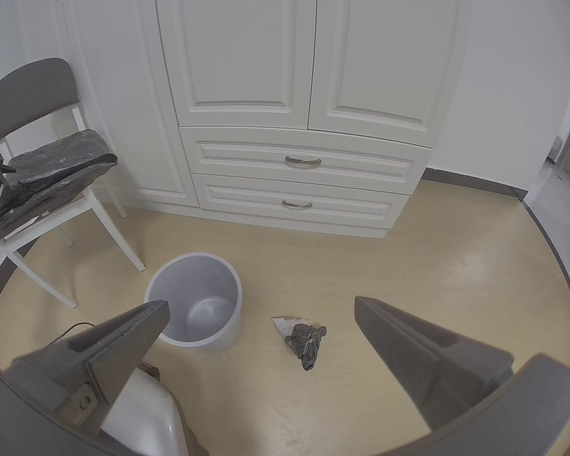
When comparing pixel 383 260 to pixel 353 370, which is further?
pixel 383 260

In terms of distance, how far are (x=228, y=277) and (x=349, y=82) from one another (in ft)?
1.89

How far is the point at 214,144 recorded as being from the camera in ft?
1.88

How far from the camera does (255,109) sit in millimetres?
485

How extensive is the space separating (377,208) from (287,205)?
1.097 ft

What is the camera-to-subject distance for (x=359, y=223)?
792 mm

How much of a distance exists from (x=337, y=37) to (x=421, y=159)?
1.400ft

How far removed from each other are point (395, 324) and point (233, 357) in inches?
23.89

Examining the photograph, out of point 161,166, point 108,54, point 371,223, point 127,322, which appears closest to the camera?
point 127,322

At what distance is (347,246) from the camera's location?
0.83 meters

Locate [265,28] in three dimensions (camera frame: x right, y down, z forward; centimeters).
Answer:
(-2.8, -44.9, 32.6)

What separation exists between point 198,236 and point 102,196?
0.65 m

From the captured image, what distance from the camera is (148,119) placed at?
19.81 inches

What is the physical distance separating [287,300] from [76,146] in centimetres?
83.0

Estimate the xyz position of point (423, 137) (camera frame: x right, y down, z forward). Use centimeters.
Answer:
(41.2, -24.7, 49.6)

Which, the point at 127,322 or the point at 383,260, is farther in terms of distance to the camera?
the point at 383,260

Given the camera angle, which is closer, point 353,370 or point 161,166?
point 353,370

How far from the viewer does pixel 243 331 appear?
1.932ft

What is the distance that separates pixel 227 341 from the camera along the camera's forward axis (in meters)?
0.47

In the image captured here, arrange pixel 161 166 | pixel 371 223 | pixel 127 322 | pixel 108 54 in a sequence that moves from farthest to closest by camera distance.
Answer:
pixel 371 223, pixel 161 166, pixel 108 54, pixel 127 322

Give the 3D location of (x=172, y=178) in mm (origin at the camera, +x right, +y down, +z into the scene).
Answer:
(-434, -188, 690)

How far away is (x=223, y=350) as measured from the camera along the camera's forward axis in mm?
544

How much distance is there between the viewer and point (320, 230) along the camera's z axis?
33.47 inches
